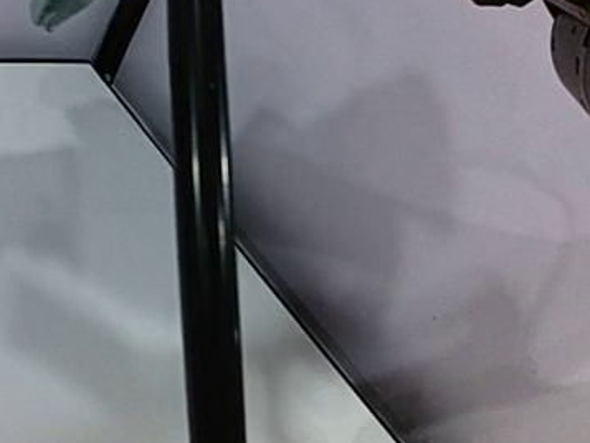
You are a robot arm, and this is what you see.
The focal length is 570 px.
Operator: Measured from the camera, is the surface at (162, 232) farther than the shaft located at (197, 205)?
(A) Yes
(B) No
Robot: A
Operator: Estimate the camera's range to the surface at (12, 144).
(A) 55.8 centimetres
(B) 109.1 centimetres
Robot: A
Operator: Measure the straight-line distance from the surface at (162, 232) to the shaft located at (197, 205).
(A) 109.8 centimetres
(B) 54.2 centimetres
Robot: B
